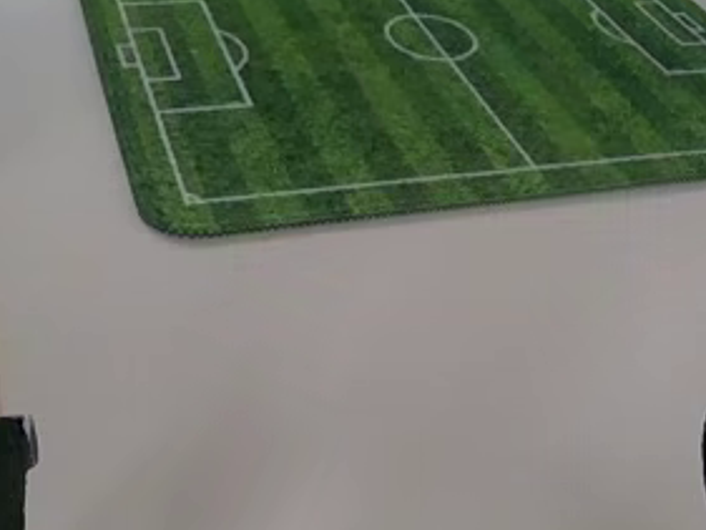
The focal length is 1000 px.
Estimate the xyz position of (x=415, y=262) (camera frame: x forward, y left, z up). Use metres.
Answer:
(0.260, -0.016, 0.000)

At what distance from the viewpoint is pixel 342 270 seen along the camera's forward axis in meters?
0.255

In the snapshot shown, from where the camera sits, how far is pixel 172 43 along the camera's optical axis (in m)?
0.343

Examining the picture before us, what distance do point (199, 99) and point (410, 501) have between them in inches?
6.63

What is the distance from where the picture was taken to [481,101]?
0.330 m

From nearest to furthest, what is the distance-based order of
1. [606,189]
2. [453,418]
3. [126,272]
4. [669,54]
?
[453,418], [126,272], [606,189], [669,54]

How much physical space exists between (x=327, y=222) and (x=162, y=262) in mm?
47

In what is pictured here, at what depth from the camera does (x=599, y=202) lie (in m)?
0.288

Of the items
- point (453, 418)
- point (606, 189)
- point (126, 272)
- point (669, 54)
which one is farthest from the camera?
point (669, 54)

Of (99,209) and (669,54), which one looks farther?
(669,54)

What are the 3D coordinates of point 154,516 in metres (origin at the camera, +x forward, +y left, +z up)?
(0.184, 0.038, -0.048)

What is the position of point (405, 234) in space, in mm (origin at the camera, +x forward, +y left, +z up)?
(269, -14, 8)

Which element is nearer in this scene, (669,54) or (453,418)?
(453,418)

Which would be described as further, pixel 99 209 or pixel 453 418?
pixel 99 209

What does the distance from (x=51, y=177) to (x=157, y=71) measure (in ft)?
0.213

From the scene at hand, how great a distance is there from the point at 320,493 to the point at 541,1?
26.4 centimetres

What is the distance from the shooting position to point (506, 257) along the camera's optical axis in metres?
0.265

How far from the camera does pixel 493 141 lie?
1.013 ft

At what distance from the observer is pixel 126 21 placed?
0.354m

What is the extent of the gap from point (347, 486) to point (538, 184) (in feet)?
0.425

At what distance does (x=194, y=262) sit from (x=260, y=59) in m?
0.110

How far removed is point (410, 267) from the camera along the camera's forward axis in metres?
0.258

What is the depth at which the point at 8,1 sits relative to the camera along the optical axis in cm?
36.4
